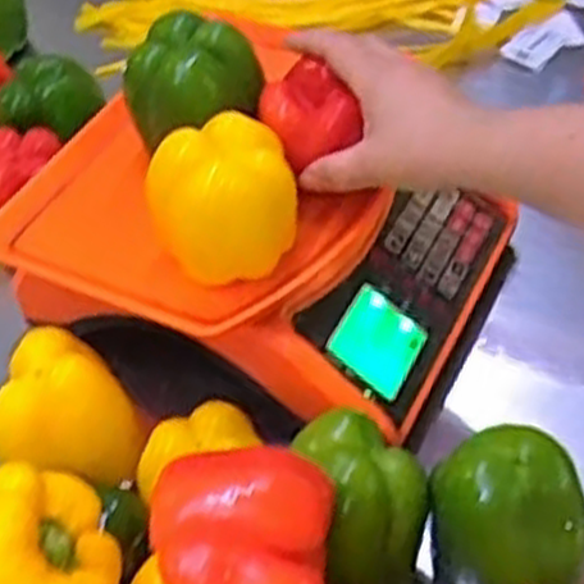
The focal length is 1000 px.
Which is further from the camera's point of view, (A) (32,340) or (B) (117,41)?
(B) (117,41)

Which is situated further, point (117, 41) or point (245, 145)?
point (117, 41)

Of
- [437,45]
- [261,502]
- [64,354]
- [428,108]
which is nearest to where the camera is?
[261,502]

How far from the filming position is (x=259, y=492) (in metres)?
0.465

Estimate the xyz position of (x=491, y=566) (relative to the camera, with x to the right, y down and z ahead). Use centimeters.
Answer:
(10.7, 14.7, 55.5)

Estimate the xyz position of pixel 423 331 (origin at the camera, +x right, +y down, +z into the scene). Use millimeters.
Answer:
(88, 25, 674)

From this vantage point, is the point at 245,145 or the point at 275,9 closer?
the point at 245,145

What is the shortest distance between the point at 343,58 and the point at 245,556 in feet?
0.955

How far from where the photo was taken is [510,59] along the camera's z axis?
94.7cm

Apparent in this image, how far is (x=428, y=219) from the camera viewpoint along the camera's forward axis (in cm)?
71.5

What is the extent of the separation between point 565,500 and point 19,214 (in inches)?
14.77

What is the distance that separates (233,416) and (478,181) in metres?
0.207

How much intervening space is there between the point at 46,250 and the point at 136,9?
500 millimetres

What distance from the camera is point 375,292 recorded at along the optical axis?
66.6 cm

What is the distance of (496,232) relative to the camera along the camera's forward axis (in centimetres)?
69.8

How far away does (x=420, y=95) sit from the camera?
21.61 inches

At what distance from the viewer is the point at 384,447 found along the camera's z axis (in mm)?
563

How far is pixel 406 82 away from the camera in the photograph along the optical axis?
56.2cm

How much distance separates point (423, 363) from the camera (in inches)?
26.18

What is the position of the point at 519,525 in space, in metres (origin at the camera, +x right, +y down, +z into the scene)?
(0.117, 0.119, 0.529)

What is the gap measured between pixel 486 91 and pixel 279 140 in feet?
1.298

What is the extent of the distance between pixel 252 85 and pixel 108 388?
0.702ft

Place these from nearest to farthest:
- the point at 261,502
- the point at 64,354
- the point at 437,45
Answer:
1. the point at 261,502
2. the point at 64,354
3. the point at 437,45
